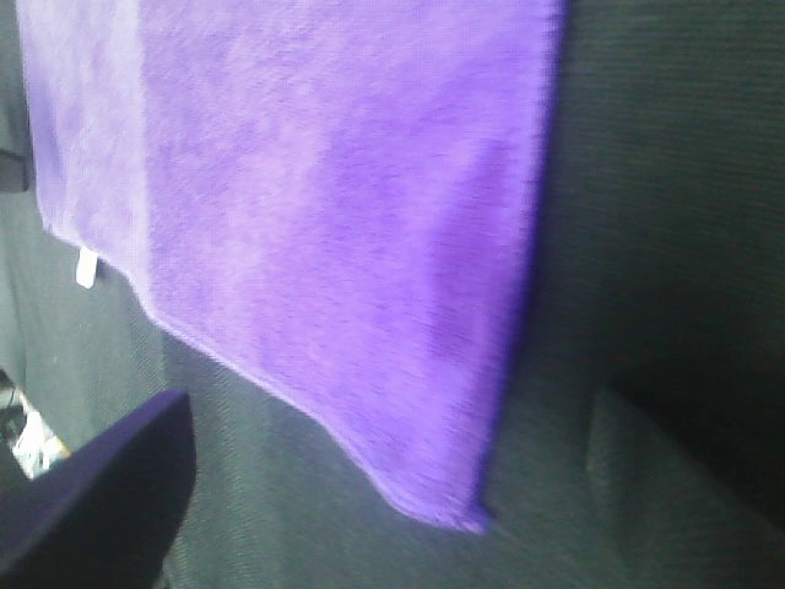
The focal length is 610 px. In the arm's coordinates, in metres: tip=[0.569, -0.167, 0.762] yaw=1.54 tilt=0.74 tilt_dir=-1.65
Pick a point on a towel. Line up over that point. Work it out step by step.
Towel: at (303, 177)
Where the gripper would land: (469, 384)
Gap right in the image ≈ -0.056 m
Gap up in the image ≈ 0.040 m
Image right, in the arm's axes = (cos(yaw), sin(yaw)) = (cos(1.54), sin(1.54)) = (0.031, 1.000)
Image up, in the arm's axes = (-sin(yaw), cos(yaw)) = (-1.000, 0.031)
Move = gap right · image right + gap up · image up = -0.056 · (0.031, 1.000) + 0.040 · (-1.000, 0.031) = (-0.042, -0.055) m
New position = tip + move = (0.569, -0.167) + (-0.042, -0.055) = (0.527, -0.222) m
Length of the move = √((-0.042)² + (-0.055)²) = 0.069 m
Lined up before moving (within 0.02 m)? 0.069 ≥ 0.02, so no
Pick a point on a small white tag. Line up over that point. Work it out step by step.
Small white tag: at (88, 258)
Where the gripper would land: (469, 384)
Gap right in the image ≈ -0.219 m
Gap up in the image ≈ -0.021 m (measured parallel to the ground, though from here the point appears above the landing spot)
Image right, in the arm's axes = (cos(yaw), sin(yaw)) = (cos(1.54), sin(1.54)) = (0.031, 1.000)
Image up, in the arm's axes = (-sin(yaw), cos(yaw)) = (-1.000, 0.031)
Move = gap right · image right + gap up · image up = -0.219 · (0.031, 1.000) + (-0.021) · (-1.000, 0.031) = (0.014, -0.220) m
New position = tip + move = (0.569, -0.167) + (0.014, -0.220) = (0.583, -0.387) m
Length of the move = √(0.014² + (-0.220)²) = 0.220 m
Lined up before moving (within 0.02 m)? 0.220 ≥ 0.02, so no
